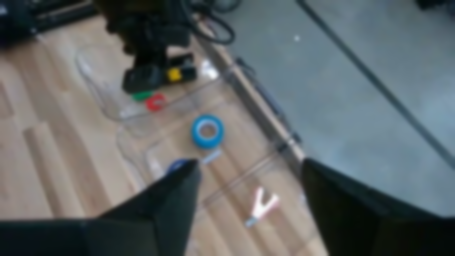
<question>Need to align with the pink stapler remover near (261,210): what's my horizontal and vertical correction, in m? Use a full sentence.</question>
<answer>To center the pink stapler remover near (261,210) on the tool axis, the gripper moves 0.042 m to the right and 0.233 m down.</answer>
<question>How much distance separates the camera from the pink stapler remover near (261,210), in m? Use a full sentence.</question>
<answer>The distance from the camera to the pink stapler remover near (261,210) is 0.419 m.</answer>
